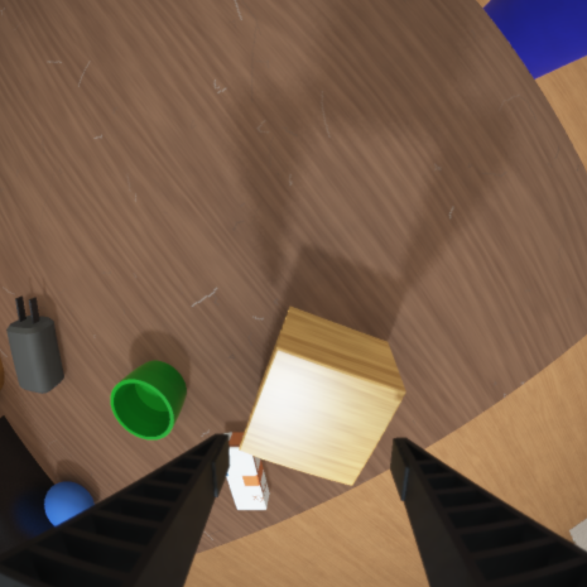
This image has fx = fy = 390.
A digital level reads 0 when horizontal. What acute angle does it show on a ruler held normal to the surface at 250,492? 90 deg
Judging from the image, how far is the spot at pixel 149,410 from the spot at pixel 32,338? 8.6 centimetres
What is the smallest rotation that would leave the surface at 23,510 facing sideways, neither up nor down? 0 deg
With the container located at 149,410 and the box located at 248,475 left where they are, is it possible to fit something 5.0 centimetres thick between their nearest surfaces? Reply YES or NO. NO
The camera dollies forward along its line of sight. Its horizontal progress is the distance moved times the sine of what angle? 16 deg
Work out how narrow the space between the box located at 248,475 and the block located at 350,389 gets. 2.8 centimetres
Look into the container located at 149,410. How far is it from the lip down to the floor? 2.5 centimetres
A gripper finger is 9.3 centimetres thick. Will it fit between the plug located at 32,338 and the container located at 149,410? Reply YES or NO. NO
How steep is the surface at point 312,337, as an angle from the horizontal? 90 deg
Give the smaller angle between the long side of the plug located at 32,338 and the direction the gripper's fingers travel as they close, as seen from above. 89 deg
